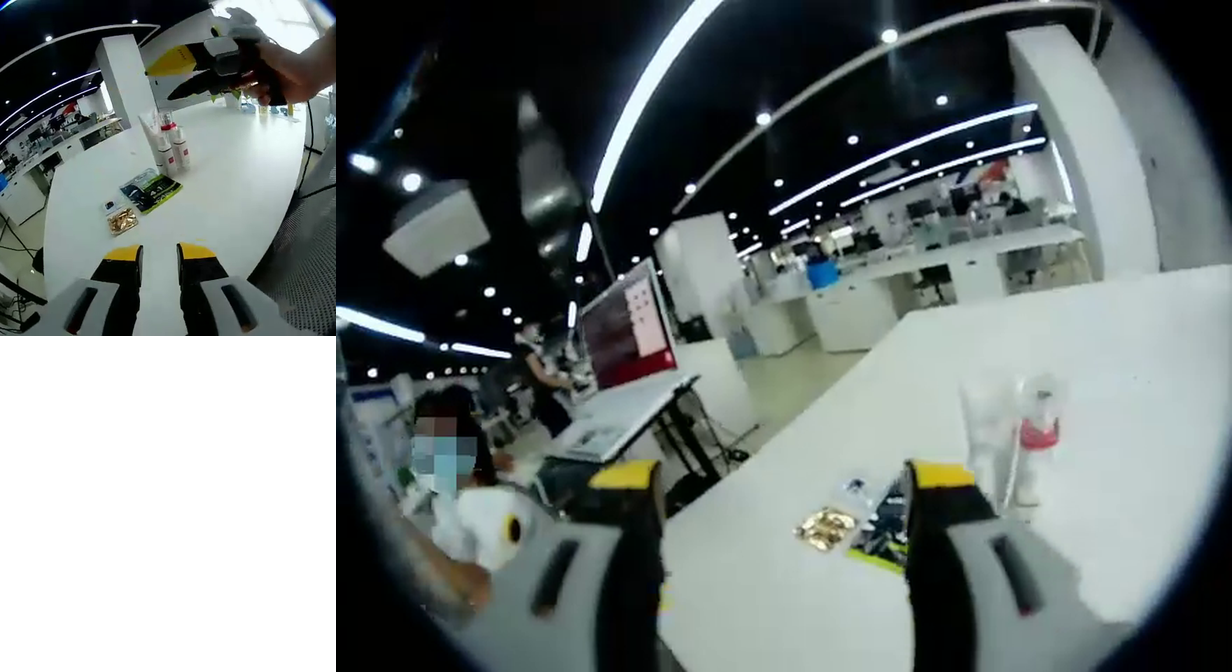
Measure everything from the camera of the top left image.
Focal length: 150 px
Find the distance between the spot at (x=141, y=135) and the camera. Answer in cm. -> 87.8 cm, roughly.
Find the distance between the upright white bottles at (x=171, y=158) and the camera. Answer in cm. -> 37.7 cm, roughly.
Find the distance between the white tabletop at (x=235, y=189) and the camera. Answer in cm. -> 30.4 cm, roughly.
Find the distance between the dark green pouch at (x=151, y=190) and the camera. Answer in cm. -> 36.7 cm, roughly.
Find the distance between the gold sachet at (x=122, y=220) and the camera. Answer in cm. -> 29.9 cm, roughly.
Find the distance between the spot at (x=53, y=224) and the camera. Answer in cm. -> 33.2 cm, roughly.
